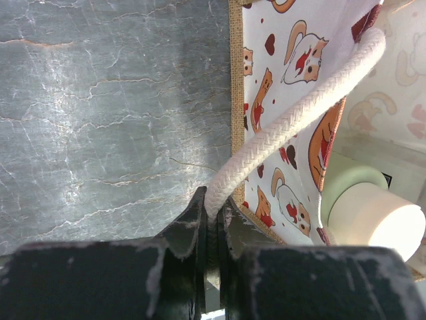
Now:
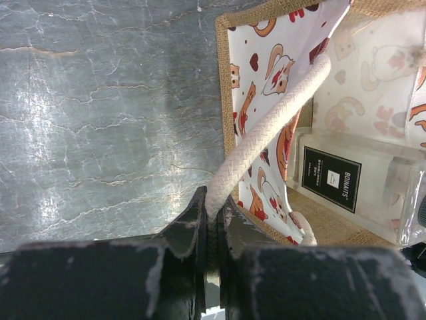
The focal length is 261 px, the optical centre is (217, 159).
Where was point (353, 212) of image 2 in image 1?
hidden
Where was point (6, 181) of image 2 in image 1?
[6, 182]
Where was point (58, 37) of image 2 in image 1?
[52, 27]
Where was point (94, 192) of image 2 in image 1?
[98, 193]
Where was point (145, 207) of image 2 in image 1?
[153, 208]
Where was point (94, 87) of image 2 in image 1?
[93, 81]
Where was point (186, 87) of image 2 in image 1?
[195, 79]
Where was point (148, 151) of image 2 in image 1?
[155, 150]
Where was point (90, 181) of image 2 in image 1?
[94, 181]
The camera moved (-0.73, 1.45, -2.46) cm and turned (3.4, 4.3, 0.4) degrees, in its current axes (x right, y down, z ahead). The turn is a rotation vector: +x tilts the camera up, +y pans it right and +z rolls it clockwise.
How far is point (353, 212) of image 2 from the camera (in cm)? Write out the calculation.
In image 1: hidden, so can't triangulate
Depth ≈ 24.1 cm
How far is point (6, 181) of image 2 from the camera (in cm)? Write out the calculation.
In image 1: (6, 182)
Lens distortion: small
Corrected for the turn = (6, 182) rotated by (-3.4, -4.3, -0.4) degrees = (-30, 201)
Disparity in x = -30 − 6 = -36 px
Pixels from centre = -30 − 217 = -247 px
Depth = (focal length × move right − pixels from centre × move ahead) / disparity = (261 × (-0.73) − (-247) × (-2.46)) / (-36) = (-190.53 − 607.62) / (-36) = -798.15 / (-36) = 22.2 cm
